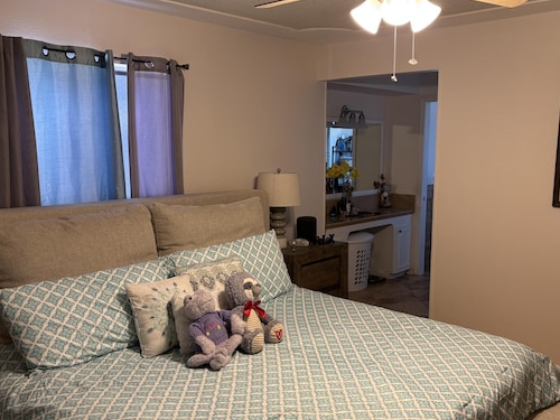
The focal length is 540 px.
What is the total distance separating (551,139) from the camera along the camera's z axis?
3.39 meters

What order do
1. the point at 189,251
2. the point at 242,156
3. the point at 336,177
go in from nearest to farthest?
the point at 189,251, the point at 242,156, the point at 336,177

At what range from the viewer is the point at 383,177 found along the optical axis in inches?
247

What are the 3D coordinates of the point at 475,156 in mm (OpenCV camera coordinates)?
(1362, -374, 3724)

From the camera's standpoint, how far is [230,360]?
215 centimetres

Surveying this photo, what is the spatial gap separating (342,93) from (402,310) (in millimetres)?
2351

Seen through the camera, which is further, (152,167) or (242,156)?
(242,156)

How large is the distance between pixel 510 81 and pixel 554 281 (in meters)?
1.35

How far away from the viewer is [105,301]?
229 centimetres

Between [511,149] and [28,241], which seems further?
[511,149]

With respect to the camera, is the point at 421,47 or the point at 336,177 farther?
the point at 336,177

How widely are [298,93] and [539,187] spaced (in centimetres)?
199

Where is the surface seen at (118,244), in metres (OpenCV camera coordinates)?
(-0.78, 0.17, 2.61)

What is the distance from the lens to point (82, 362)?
7.01 ft

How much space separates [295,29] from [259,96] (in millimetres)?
552

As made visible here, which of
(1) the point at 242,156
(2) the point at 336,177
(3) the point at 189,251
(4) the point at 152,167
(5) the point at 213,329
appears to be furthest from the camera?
(2) the point at 336,177

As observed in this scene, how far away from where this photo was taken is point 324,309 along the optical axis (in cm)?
279

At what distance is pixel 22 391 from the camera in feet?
6.33

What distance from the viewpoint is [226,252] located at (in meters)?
2.86

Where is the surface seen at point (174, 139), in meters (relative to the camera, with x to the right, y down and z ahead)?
(-0.68, -0.45, 3.47)

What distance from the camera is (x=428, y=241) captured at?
6.43 m

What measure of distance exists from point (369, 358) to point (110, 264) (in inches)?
50.1

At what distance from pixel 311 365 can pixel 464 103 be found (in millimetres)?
2437
